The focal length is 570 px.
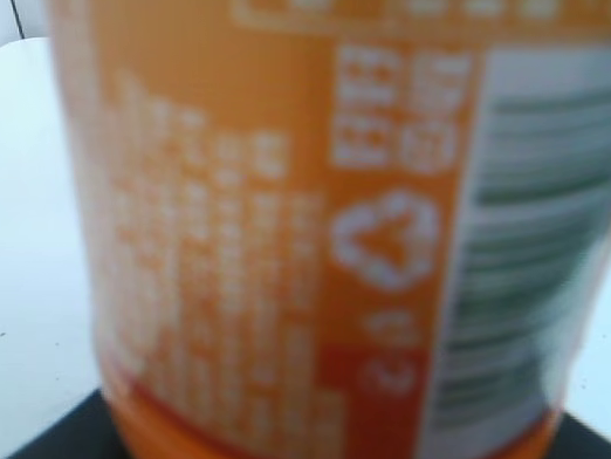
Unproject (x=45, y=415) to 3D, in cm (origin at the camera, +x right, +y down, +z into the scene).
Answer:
(-8.9, 6.3, 20.2)

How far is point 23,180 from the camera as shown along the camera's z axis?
0.344 m

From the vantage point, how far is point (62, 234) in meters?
0.293

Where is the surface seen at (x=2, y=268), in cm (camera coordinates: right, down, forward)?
(-14.2, 1.8, 27.3)

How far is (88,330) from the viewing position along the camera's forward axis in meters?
0.233

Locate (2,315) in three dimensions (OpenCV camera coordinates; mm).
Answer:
(-127, 36, 246)

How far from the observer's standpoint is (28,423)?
200 mm

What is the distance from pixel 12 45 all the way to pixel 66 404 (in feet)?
1.662

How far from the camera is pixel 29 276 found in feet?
0.871

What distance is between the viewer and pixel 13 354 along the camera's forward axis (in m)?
0.227

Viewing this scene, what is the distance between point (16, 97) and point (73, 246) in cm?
24.6

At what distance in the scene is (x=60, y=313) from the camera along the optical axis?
243 millimetres

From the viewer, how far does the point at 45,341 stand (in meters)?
0.231

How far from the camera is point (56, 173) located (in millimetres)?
351
